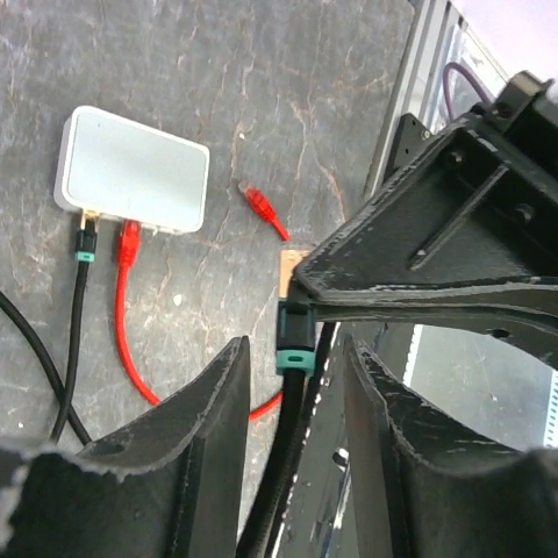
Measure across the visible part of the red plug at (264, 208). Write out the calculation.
True size ~ 6.1 cm
Opposite edges: (239, 183), (286, 230)
Apparent size = sqrt((286 - 239)**2 + (230 - 183)**2) = 66 px
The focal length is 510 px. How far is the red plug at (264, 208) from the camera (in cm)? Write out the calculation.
Depth = focal length * true size / apparent size = 510 * 6.1 / 66 = 47.1 cm
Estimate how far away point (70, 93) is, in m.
0.353
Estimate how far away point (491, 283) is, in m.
0.157
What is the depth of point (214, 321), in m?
0.416
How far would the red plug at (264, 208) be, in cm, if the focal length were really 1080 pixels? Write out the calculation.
Depth = focal length * true size / apparent size = 1080 * 6.1 / 66 = 99.8 cm
